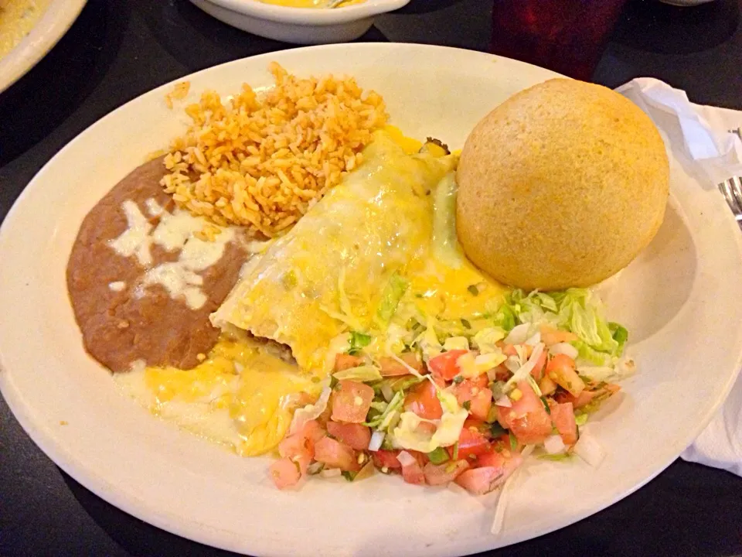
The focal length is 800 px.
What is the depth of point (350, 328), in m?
0.363
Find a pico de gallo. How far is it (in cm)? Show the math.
Location: (461, 394)
Edge pixels: (278, 449), (621, 347)
Size in the image = sqrt((621 - 278)^2 + (449 - 347)^2) = 358 px
True size ≈ 14.5 cm
Distance = focal length * true size / size in the image = 800 * 14.5 / 358 = 32.4 cm
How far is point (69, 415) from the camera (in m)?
0.322
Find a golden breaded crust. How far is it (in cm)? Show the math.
Location: (561, 186)
Edge pixels: (468, 257), (649, 119)
Size in the image = sqrt((649 - 468)^2 + (257 - 119)^2) = 228 px
True size ≈ 9.4 cm
Distance = focal length * true size / size in the image = 800 * 9.4 / 228 = 33.0 cm
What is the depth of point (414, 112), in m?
0.442
